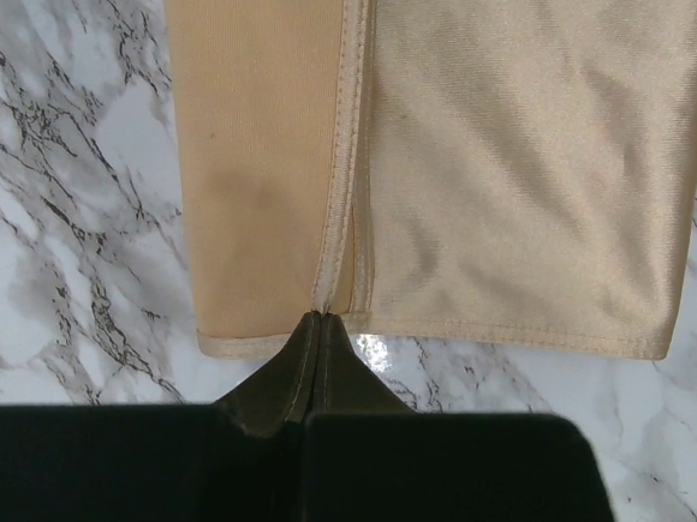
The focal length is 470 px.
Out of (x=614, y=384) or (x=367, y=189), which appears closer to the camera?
(x=367, y=189)

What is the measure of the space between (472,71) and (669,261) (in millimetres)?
103

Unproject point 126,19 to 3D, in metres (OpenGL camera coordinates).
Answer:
(-0.075, 0.082, -0.158)

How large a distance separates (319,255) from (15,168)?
0.385ft

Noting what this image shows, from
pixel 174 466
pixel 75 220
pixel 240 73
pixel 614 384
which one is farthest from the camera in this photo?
pixel 614 384

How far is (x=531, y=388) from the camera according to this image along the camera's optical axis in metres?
0.197

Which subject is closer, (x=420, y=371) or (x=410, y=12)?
(x=410, y=12)

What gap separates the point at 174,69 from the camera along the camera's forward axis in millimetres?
159

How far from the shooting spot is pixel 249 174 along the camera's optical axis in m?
0.164

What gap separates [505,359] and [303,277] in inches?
3.55

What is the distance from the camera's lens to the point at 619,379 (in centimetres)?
19.6

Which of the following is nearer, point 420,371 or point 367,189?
point 367,189

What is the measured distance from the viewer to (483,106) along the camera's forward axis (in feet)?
0.535

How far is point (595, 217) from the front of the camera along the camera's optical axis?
17.2cm

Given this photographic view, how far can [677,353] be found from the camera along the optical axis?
19.3cm

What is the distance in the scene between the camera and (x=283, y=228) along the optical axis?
16.9 centimetres

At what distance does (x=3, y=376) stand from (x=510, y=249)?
214 millimetres

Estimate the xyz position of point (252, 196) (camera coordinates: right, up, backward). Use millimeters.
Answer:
(-34, 23, -166)

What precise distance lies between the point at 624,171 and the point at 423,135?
0.073m

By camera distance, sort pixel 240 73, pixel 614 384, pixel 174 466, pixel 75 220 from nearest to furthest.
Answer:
pixel 174 466
pixel 240 73
pixel 75 220
pixel 614 384

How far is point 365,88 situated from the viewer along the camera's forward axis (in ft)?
0.528

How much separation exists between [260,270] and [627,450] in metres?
0.178

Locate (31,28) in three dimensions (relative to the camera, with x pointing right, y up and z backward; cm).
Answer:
(-10.8, 7.9, -15.8)
